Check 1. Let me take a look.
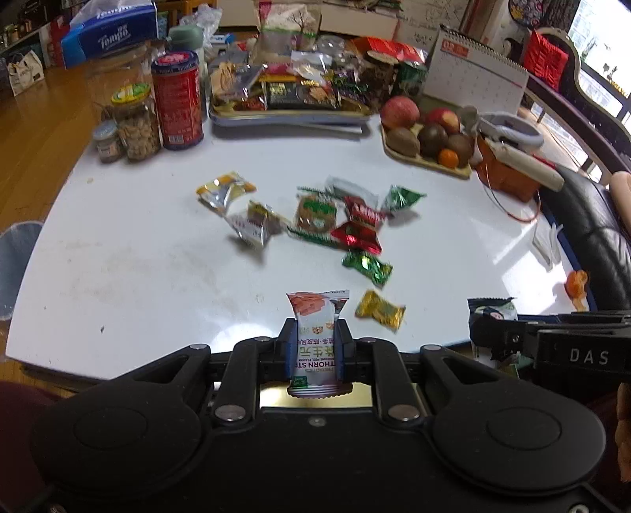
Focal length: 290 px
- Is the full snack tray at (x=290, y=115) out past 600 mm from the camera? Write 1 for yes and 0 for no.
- 0
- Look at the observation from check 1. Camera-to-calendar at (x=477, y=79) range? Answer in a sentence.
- In camera coordinates, the calendar at (x=477, y=79) has a depth of 498 mm.
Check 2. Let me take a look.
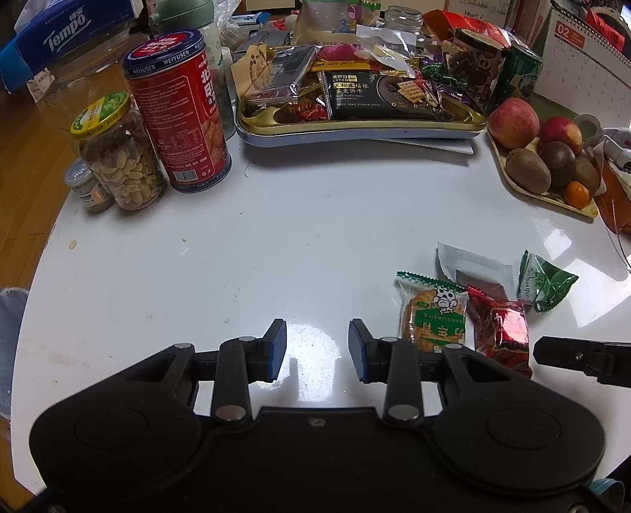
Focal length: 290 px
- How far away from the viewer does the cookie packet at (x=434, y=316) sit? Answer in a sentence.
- The depth of the cookie packet at (x=434, y=316) is 201 mm.
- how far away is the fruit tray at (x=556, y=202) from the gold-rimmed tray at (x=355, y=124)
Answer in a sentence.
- From the gold-rimmed tray at (x=355, y=124) to the fruit tray at (x=556, y=202) it is 274 mm.
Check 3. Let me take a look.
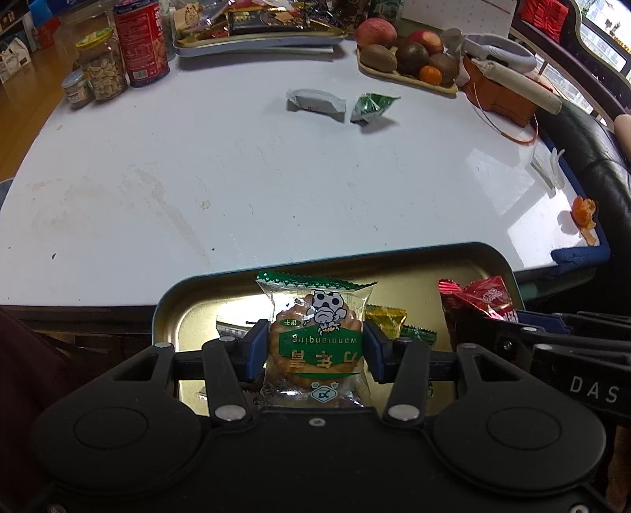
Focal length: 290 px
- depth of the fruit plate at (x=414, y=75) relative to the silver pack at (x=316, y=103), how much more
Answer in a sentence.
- From the viewpoint, the fruit plate at (x=414, y=75) is farther than the silver pack at (x=316, y=103) by approximately 87 mm.
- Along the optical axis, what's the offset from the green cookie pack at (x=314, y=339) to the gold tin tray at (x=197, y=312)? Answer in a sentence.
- Behind the green cookie pack at (x=314, y=339), at a greater camera distance, sits the gold tin tray at (x=197, y=312), by 82 mm.
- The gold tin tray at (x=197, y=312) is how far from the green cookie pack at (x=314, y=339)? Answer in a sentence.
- As the crow flies, the green cookie pack at (x=314, y=339) to the gold tin tray at (x=197, y=312) is 126 mm.
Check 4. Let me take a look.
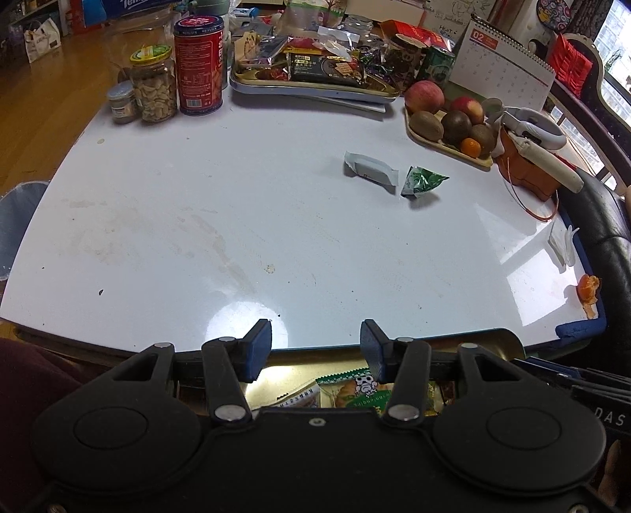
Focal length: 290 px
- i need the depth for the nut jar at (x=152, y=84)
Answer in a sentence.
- From the viewpoint of this photo, the nut jar at (x=152, y=84) is 324 mm away.
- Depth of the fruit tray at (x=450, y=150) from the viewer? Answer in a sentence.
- Along the camera's viewing axis, the fruit tray at (x=450, y=150) is 468 mm out.
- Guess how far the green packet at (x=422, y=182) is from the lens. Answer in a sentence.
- The distance from the camera to the green packet at (x=422, y=182) comes out to 373 mm.
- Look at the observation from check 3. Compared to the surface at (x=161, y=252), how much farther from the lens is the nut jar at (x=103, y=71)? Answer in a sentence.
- Depth-wise, the nut jar at (x=103, y=71) exceeds the surface at (x=161, y=252) by 47 mm.
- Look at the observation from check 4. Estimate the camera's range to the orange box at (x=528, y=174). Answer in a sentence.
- The z-distance from the camera to the orange box at (x=528, y=174) is 463 mm.
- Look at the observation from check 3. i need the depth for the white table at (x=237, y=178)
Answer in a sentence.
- The camera sees the white table at (x=237, y=178) at a depth of 291 mm.
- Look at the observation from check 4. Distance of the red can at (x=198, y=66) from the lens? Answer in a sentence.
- The depth at the red can at (x=198, y=66) is 333 mm.
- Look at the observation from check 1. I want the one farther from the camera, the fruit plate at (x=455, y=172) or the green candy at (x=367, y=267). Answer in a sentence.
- Comparing how far the fruit plate at (x=455, y=172) and the green candy at (x=367, y=267) are from the camera, the farther is the fruit plate.
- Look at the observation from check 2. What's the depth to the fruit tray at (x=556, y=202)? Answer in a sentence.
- The estimated depth of the fruit tray at (x=556, y=202) from the camera is 280 mm.
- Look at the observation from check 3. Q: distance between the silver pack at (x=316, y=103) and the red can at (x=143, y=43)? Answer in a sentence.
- The distance from the silver pack at (x=316, y=103) to the red can at (x=143, y=43) is 292 mm.
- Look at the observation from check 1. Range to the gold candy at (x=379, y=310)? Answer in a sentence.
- The camera sees the gold candy at (x=379, y=310) at a depth of 315 mm.
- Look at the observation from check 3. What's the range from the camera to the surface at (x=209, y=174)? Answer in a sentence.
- Along the camera's viewing axis, the surface at (x=209, y=174) is 290 mm out.
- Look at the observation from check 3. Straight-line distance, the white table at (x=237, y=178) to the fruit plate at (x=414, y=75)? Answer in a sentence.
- distance from the white table at (x=237, y=178) to the fruit plate at (x=414, y=75) is roughly 376 mm
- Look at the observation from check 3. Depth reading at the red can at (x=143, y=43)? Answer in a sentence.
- The red can at (x=143, y=43) lies at roughly 294 mm from the camera.
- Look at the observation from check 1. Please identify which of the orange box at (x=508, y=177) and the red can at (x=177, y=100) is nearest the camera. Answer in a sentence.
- Of the orange box at (x=508, y=177) and the red can at (x=177, y=100), the one in front from the camera's view is the red can.
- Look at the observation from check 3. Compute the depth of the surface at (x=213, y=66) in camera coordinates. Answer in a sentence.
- The surface at (x=213, y=66) appears at a camera distance of 393 mm.
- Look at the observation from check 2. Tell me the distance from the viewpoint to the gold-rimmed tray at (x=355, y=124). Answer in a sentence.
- From the lens, the gold-rimmed tray at (x=355, y=124) is about 269 mm away.
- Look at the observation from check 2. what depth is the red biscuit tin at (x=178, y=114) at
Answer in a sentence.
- The range from the camera to the red biscuit tin at (x=178, y=114) is 208 mm.
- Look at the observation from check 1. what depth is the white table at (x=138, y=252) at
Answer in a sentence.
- The white table at (x=138, y=252) lies at roughly 318 mm from the camera.
